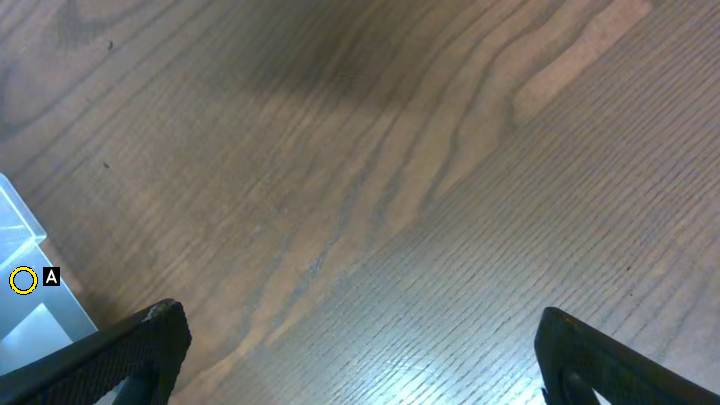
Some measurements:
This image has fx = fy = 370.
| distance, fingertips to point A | 31.5 cm |
